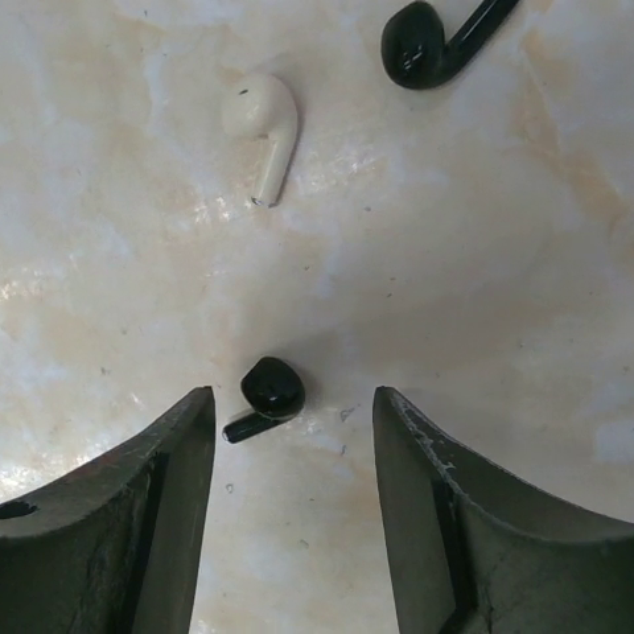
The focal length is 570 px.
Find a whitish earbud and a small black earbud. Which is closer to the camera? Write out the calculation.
Whitish earbud: at (260, 108), depth ≈ 13.3 cm
Small black earbud: at (272, 386), depth ≈ 15.6 cm
Compare the depths: 13.3 < 15.6
Answer: whitish earbud
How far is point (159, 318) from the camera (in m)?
0.167
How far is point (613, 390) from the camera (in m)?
0.143
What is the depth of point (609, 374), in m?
0.142
